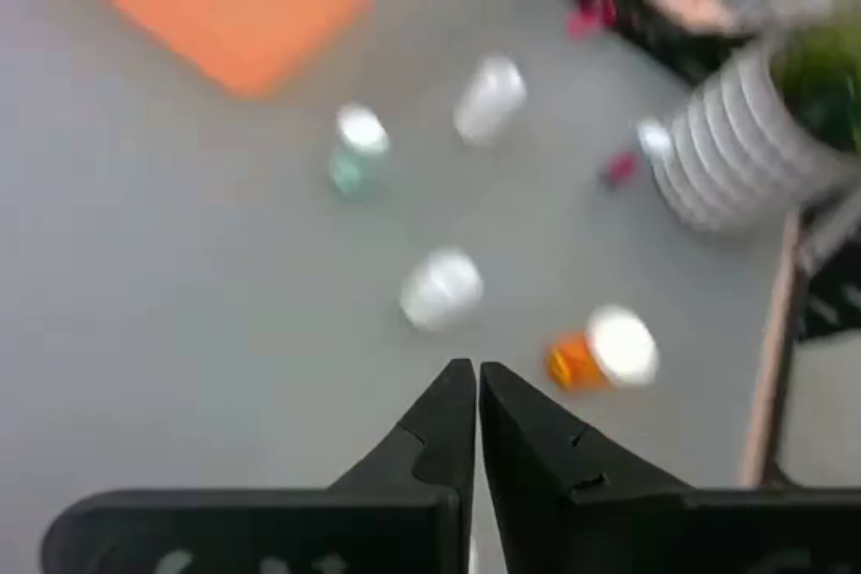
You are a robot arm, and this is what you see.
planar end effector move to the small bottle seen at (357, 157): Left: 5.8cm and up: 2.4cm
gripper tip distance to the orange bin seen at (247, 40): 36.3cm
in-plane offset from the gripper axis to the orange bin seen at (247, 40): Left: 14.5cm and up: 10.0cm
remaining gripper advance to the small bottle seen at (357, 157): 24.3cm
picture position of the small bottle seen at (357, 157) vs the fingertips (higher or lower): Higher
